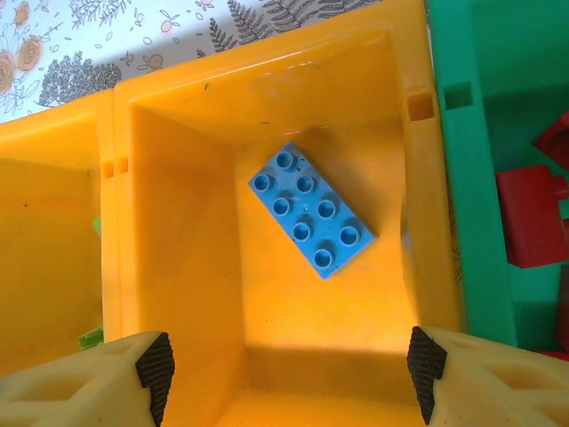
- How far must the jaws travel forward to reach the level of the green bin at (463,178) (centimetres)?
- 1.6 centimetres along the approach axis.
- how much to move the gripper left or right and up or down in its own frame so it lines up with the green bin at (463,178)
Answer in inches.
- Move the gripper 1.8 inches right and 1.6 inches up.
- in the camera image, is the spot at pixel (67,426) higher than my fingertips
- No.
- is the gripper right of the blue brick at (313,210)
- no
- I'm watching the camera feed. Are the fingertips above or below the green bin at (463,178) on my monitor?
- The fingertips appear below the green bin at (463,178) in the camera image.
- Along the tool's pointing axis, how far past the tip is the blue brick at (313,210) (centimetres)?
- 8.4 centimetres in the pointing direction.
